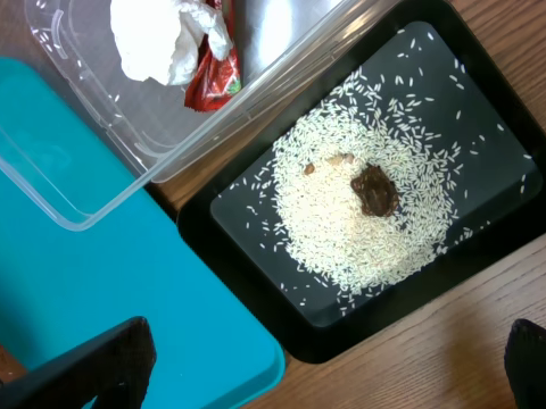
### which way to nudge the arm for the black tray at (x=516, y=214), left or right
Reply in plain English.
Should be right.

### how far is the black tray in front of gripper along the direction its pointing
Use centimetres. Reply in plain English.
About 19.6cm along the axis.

